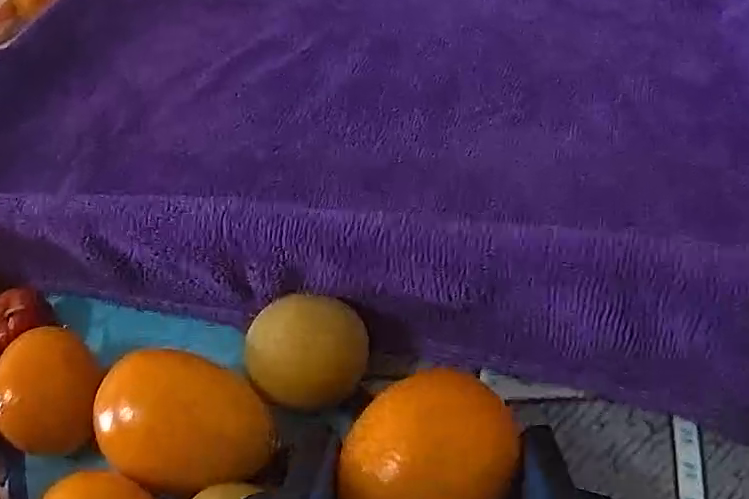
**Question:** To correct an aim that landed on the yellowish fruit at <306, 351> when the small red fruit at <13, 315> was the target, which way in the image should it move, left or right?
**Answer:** Left

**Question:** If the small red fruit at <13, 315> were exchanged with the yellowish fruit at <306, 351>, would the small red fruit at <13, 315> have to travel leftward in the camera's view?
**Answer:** No

